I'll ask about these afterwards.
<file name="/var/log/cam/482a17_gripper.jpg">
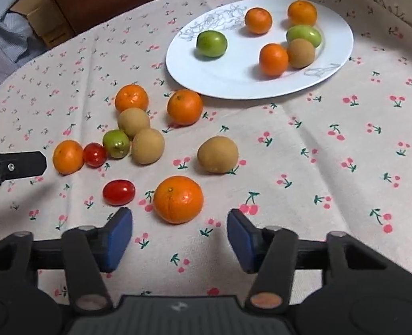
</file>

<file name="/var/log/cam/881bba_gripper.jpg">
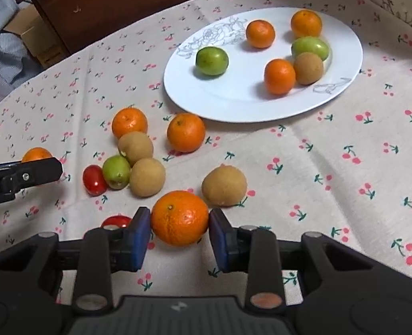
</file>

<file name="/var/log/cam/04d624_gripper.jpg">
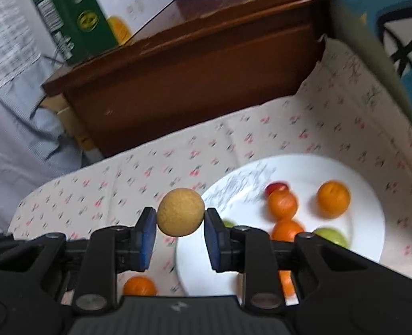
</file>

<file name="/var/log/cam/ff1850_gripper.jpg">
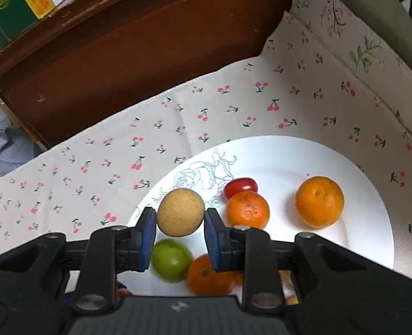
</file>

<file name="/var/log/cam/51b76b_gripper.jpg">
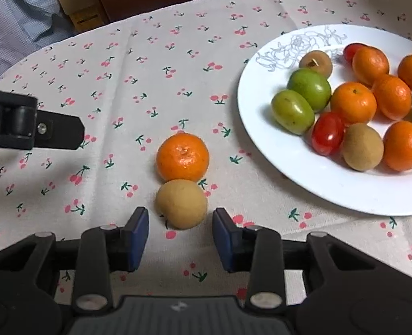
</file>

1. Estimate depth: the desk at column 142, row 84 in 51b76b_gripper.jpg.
approximately 10.4 in
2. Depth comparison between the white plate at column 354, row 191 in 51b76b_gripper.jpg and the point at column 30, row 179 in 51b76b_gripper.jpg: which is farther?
the point at column 30, row 179 in 51b76b_gripper.jpg
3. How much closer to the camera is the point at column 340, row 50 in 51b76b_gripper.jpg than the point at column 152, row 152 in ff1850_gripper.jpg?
2.9 in
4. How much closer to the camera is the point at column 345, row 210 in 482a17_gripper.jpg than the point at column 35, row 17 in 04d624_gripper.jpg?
21.3 in
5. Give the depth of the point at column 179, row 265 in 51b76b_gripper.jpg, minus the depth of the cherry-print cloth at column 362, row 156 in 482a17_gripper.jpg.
-1.3 in
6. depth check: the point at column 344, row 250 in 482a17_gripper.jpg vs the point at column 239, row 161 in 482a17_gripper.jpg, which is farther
the point at column 239, row 161 in 482a17_gripper.jpg
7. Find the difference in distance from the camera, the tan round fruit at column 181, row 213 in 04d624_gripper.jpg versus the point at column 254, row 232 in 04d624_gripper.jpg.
approximately 1.7 in
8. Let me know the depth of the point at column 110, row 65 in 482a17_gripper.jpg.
approximately 14.1 in
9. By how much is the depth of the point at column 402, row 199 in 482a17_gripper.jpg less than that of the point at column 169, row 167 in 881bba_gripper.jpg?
2.9 in
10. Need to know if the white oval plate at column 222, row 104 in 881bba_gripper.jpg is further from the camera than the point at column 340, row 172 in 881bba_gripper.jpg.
yes
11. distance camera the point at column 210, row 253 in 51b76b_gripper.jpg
approximately 6.3 in
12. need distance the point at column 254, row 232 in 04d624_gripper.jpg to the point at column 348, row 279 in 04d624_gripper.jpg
approximately 1.6 in
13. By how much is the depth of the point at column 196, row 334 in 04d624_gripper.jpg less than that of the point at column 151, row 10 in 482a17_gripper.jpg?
14.8 in
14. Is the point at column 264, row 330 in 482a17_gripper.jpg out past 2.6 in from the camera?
no
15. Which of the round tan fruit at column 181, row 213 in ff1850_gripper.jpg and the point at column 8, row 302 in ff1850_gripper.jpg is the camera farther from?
the round tan fruit at column 181, row 213 in ff1850_gripper.jpg
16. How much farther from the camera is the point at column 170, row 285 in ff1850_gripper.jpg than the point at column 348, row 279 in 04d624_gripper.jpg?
5.6 in
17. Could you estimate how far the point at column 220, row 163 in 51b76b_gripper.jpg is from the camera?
approximately 7.7 in
